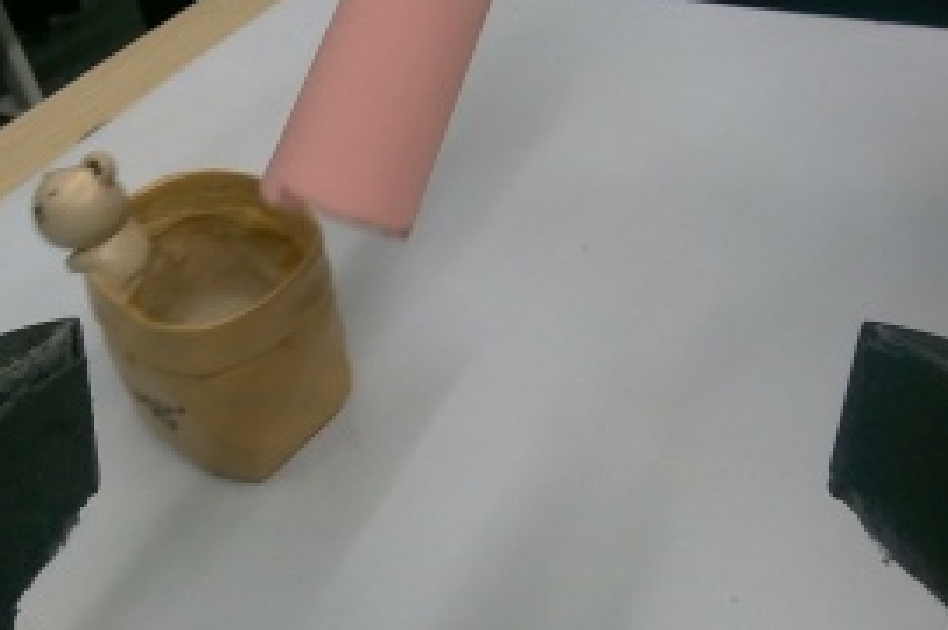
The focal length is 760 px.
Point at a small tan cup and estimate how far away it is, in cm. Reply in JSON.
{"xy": [218, 327], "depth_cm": 20.7}
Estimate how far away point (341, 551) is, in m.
0.239
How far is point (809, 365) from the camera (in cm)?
27.9
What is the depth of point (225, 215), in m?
0.263
